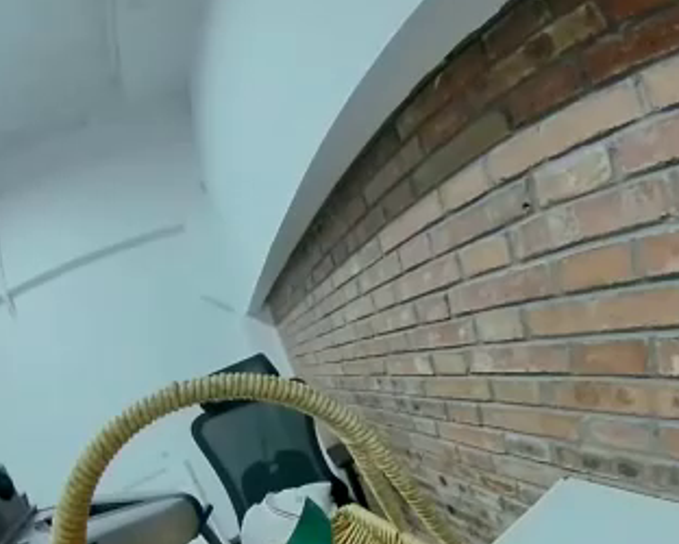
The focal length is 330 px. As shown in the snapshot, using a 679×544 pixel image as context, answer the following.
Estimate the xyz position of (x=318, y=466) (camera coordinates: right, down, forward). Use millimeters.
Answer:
(-130, 778, 1246)

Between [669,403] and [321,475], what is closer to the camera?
[669,403]

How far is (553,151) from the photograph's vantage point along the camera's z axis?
14.94 inches

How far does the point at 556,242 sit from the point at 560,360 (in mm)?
170

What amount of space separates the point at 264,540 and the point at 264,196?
3.815 ft

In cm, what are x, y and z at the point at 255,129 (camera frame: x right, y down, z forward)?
(-25.0, -41.3, 104.6)

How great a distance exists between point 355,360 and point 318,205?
1.633 ft

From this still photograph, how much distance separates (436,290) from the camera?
25.33 inches

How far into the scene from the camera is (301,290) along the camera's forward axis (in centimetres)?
146.9

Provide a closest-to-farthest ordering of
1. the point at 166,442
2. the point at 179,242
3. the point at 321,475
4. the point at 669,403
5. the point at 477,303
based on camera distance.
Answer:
the point at 669,403 → the point at 477,303 → the point at 321,475 → the point at 166,442 → the point at 179,242

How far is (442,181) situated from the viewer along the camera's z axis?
582mm

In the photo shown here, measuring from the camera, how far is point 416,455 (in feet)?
2.828

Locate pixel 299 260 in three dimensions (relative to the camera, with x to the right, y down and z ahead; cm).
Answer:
(-15.7, -4.8, 140.5)

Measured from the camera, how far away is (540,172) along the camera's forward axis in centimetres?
40.1

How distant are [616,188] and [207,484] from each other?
243.9cm

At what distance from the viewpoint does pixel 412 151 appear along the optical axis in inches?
25.44

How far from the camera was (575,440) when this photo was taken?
14.28 inches

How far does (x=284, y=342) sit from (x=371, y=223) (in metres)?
1.456

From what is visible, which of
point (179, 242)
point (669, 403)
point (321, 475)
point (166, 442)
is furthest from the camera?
point (179, 242)

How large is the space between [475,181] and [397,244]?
263 millimetres

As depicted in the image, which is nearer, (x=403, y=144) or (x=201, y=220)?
(x=403, y=144)

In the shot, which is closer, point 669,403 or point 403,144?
point 669,403

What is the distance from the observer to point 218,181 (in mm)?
1896
